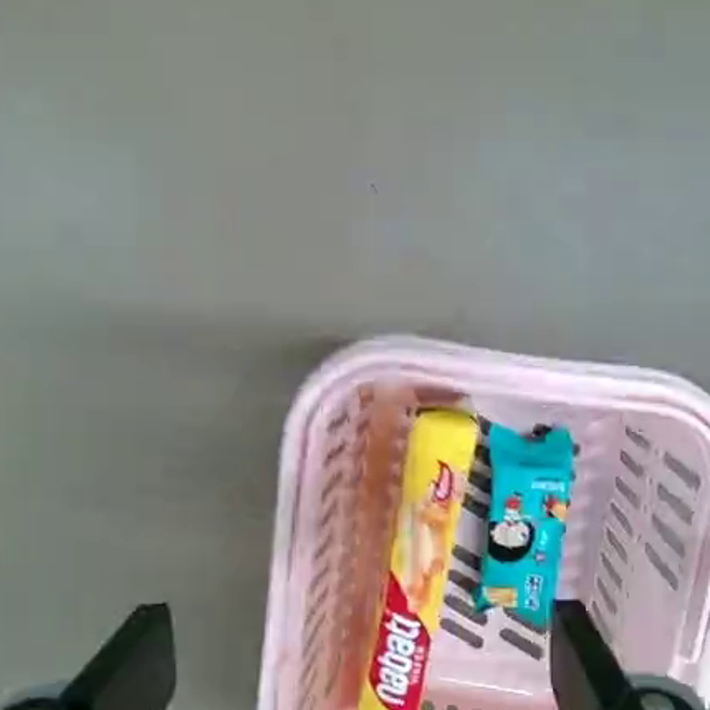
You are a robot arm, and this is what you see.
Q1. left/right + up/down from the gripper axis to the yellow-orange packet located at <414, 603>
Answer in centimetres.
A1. right by 1.4 cm, down by 8.4 cm

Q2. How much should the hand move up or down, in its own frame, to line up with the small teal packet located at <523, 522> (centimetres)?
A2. down by 5.8 cm

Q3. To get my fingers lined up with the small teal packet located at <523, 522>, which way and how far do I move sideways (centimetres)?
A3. right by 8.1 cm

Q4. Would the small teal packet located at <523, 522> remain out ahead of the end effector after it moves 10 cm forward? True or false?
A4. true

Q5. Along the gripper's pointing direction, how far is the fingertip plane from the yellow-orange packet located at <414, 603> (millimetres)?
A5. 176 mm

